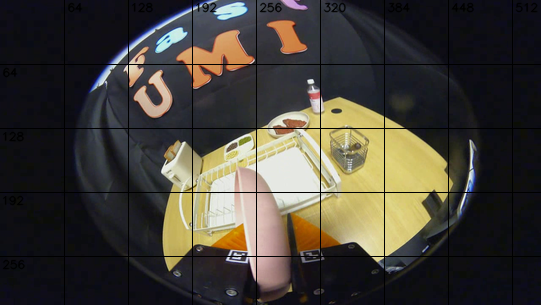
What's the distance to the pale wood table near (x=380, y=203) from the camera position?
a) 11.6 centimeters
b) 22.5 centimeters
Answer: b
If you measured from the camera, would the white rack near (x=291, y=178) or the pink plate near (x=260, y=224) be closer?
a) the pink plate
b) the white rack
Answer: a
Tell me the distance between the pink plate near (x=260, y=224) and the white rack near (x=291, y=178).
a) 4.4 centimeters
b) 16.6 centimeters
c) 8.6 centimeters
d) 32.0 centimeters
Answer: d
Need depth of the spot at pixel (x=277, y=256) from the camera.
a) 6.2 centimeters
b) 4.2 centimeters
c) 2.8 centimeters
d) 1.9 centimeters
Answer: a
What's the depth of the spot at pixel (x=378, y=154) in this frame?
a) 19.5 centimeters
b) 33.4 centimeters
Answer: b
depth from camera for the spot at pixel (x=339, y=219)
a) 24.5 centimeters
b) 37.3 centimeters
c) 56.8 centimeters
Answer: a
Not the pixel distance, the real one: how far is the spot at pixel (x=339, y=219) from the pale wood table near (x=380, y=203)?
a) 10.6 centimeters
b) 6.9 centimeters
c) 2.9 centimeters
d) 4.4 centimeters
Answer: a
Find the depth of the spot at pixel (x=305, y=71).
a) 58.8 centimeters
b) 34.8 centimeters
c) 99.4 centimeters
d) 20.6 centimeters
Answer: a
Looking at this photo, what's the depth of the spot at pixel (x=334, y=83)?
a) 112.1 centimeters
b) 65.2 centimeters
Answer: b
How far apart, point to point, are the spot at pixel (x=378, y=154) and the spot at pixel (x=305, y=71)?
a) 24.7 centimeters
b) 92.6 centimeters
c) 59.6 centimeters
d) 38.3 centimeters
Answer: c
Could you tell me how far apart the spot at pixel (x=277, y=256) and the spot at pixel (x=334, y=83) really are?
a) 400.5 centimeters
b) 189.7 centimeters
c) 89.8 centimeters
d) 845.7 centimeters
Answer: c
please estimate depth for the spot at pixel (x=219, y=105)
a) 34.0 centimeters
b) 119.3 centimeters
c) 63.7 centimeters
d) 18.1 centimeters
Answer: c
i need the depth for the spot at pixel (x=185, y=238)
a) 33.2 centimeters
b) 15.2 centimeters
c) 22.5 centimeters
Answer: a
